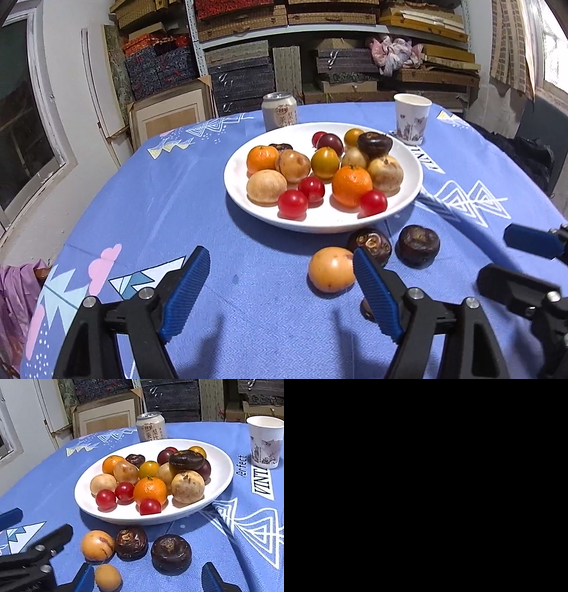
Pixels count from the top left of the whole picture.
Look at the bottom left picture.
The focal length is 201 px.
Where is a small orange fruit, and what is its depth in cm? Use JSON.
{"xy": [108, 577], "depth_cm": 19.0}
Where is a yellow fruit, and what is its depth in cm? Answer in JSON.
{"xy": [97, 545], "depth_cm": 22.0}
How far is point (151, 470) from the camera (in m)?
0.304
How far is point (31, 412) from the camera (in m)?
1.188
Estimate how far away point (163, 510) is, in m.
0.272
